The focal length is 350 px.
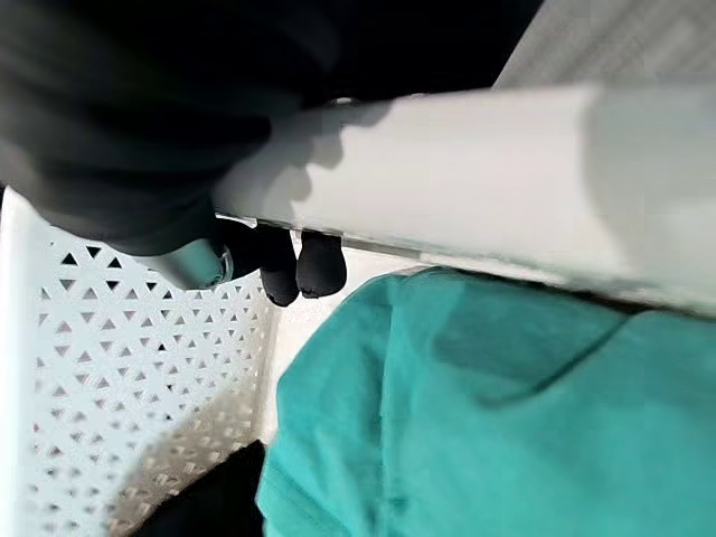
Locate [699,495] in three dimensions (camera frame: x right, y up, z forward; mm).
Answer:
(68, -39, 64)

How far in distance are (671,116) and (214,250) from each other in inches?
3.34

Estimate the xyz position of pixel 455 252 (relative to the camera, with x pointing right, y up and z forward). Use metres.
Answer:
(0.021, 0.006, 0.063)

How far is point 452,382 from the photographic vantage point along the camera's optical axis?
4.02 inches

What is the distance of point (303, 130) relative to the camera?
0.063 meters

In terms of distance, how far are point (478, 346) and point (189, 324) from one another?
15.2 centimetres

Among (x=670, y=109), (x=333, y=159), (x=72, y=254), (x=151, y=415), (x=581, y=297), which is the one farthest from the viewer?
(x=151, y=415)

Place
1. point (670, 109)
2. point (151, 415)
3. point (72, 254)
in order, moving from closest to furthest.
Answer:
point (670, 109)
point (72, 254)
point (151, 415)

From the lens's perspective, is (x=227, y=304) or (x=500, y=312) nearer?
(x=500, y=312)

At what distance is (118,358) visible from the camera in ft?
0.542

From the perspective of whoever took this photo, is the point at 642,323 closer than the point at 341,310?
Yes

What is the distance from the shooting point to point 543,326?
0.310 feet

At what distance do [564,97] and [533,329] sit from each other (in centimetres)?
6.8

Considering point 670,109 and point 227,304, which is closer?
point 670,109

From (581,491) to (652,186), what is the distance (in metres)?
0.069

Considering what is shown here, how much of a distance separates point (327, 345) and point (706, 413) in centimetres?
11.2

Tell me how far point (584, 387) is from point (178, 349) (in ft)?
0.594

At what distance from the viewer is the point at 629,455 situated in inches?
2.85

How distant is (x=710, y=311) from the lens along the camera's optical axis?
74 mm

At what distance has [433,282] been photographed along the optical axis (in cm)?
12.1

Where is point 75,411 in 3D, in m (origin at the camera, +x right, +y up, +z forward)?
(-0.116, -0.055, 0.155)

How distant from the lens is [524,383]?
9.2cm

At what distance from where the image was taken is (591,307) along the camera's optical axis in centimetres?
9.1
